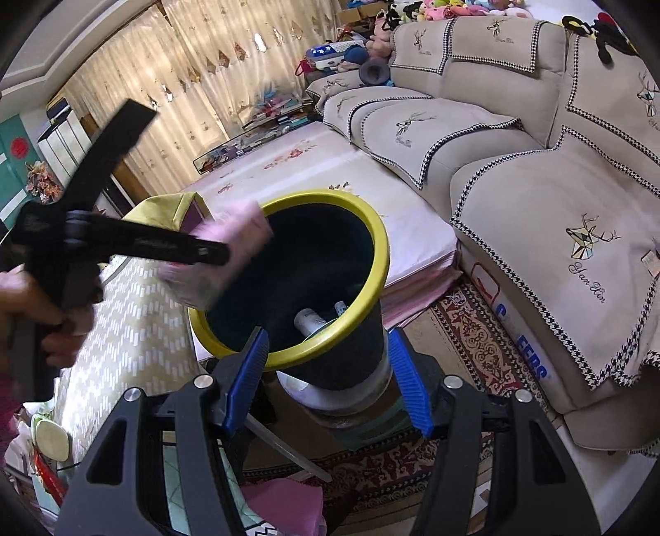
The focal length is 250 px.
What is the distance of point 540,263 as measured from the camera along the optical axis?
40.1cm

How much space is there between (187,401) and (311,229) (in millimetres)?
302

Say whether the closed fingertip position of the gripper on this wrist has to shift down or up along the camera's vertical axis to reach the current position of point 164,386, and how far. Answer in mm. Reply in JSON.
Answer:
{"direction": "down", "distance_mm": 66}

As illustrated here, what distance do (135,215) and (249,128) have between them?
7.448ft

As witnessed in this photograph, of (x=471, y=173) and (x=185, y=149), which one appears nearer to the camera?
(x=471, y=173)

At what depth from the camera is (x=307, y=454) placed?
0.67m

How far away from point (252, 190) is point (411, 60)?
1.41 meters

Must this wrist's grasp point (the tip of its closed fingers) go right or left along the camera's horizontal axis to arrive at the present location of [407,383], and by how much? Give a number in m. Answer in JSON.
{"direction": "right", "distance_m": 0.029}

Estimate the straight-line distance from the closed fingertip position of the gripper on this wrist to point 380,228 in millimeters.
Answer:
143

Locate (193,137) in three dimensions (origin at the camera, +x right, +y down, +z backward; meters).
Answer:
(-1.464, -1.452, -2.212)

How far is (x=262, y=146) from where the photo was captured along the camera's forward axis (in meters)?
2.08

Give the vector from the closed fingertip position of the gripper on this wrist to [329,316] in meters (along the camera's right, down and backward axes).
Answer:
(0.003, 0.049, -0.335)

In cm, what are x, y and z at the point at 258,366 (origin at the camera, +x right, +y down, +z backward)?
(-2.8, 4.0, -9.6)

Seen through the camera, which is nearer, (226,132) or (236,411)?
(236,411)

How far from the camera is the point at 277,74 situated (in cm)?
202.2

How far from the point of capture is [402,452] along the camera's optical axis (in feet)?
1.94

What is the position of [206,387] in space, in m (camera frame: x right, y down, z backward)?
(-0.039, 0.038, -0.068)

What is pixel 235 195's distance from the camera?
1.55 m

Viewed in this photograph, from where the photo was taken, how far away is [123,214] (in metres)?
1.85

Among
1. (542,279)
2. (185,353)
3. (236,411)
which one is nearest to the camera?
(236,411)

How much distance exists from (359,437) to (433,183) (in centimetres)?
80.5

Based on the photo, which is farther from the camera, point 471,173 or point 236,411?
point 471,173

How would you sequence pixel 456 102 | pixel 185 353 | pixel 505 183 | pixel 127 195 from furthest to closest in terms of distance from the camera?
pixel 127 195 → pixel 456 102 → pixel 505 183 → pixel 185 353

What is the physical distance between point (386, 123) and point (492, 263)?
2.449ft

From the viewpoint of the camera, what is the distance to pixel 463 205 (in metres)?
0.61

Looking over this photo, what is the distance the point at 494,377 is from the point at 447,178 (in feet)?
2.14

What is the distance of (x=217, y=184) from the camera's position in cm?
184.9
